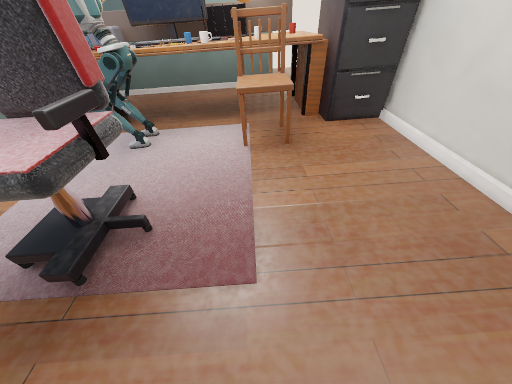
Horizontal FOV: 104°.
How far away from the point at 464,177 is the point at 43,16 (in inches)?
89.70

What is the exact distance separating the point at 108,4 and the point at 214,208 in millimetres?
3600

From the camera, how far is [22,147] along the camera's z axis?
0.693 meters

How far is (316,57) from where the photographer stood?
1.960 meters

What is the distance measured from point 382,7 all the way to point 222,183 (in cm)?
184.5

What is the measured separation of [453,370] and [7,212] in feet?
7.927

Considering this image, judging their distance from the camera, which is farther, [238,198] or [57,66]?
[238,198]

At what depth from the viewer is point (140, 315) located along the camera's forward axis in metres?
0.816

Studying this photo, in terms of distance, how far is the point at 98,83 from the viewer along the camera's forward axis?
0.903 m

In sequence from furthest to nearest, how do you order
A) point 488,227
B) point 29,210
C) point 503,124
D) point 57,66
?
1. point 29,210
2. point 503,124
3. point 488,227
4. point 57,66

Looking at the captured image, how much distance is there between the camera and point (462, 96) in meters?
1.350

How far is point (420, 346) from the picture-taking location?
690 mm

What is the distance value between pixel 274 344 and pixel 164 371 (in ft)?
1.251

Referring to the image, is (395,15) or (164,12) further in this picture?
(164,12)

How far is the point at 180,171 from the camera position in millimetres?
1588

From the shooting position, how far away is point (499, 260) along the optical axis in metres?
0.902

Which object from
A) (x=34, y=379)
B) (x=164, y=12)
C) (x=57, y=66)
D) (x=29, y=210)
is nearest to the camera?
(x=34, y=379)

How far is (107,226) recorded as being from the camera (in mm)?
1087

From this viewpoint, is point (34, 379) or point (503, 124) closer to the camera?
point (34, 379)

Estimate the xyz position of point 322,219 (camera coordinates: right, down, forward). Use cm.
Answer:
(37.7, 15.6, 114.2)

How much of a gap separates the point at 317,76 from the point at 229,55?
6.167ft

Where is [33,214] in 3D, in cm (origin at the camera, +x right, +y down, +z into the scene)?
(-144.1, 14.6, 130.6)

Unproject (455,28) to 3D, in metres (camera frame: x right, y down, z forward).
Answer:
(1.349, -1.105, 1.363)
